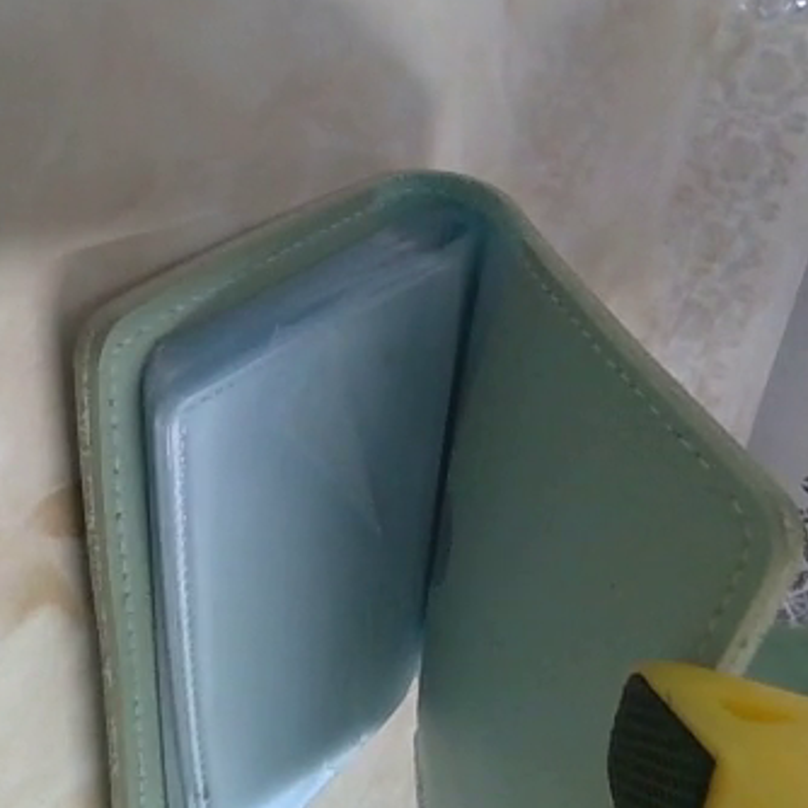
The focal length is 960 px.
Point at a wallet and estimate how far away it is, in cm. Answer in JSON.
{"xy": [383, 458], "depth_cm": 13.3}
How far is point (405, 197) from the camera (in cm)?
12.6
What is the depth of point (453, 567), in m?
0.148
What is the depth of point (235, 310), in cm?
10.7
